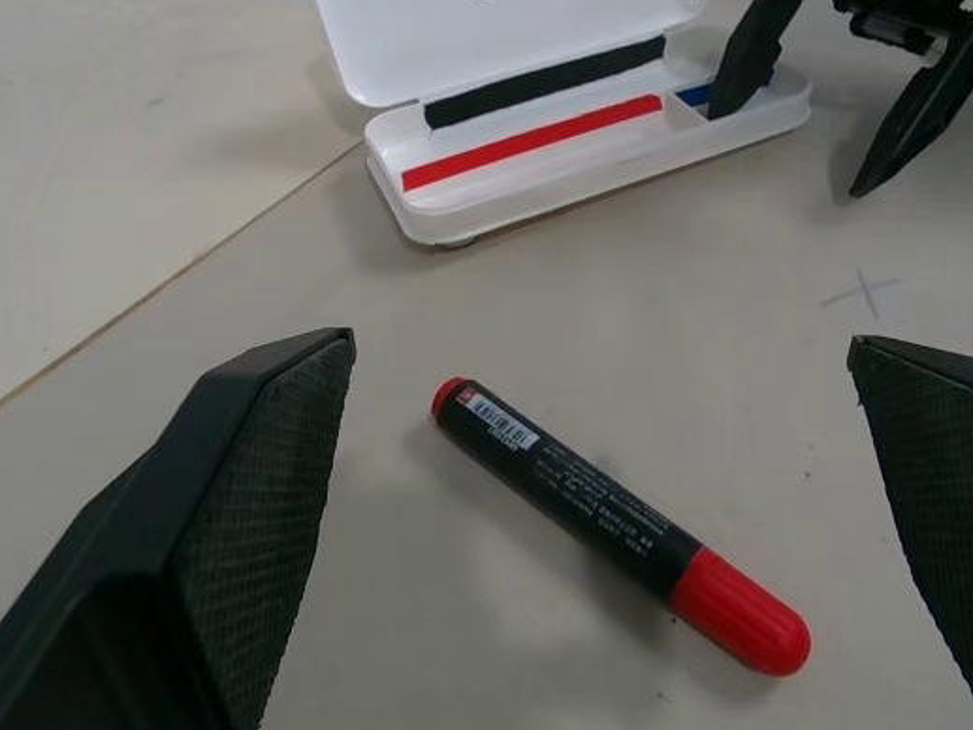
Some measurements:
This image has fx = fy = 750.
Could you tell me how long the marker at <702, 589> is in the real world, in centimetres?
Roughly 12.1 centimetres
